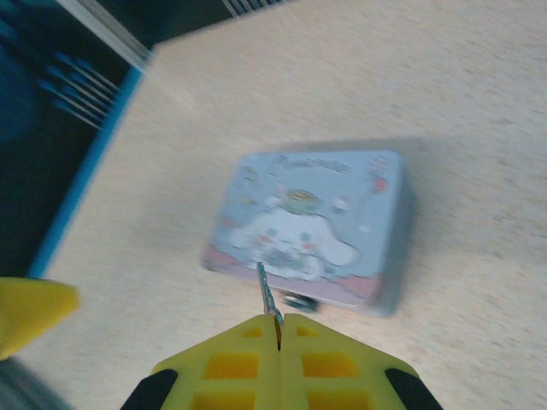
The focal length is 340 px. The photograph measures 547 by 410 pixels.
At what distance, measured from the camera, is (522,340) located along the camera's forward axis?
23.9 centimetres

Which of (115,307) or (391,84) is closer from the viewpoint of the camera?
(391,84)

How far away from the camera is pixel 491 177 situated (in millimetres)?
293

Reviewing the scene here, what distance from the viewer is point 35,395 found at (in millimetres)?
495

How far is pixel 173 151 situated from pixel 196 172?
8.9 cm

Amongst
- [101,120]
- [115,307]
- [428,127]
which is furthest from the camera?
[101,120]

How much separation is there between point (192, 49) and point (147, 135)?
210 millimetres

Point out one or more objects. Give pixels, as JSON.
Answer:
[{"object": "thin metal key", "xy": [267, 295]}]

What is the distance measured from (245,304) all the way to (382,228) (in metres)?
0.191

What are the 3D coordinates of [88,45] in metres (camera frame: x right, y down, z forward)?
(-0.422, -0.369, 0.749)

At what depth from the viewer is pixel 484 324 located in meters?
0.254

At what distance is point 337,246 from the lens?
0.857 feet

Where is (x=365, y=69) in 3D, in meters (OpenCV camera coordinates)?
(0.115, -0.176, 0.421)

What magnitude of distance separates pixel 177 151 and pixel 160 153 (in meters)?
0.045

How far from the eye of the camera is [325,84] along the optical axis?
1.466ft

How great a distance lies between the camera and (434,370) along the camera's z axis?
258 millimetres

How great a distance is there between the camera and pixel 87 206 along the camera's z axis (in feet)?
2.145

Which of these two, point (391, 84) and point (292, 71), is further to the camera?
point (292, 71)
